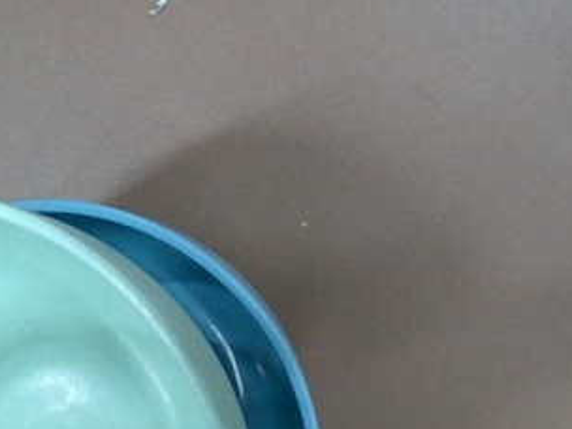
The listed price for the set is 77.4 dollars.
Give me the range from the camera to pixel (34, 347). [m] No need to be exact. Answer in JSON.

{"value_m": 0.19}

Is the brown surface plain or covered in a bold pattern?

It is mostly plain, with no bold pattern.

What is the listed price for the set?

77.4 dollars

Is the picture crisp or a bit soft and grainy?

It looks a bit soft and grainy.

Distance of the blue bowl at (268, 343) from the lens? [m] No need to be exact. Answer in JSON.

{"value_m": 0.21}

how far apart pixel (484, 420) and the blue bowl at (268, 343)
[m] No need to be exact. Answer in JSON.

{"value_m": 0.07}

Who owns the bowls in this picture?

I can't tell from the photo who owns them.

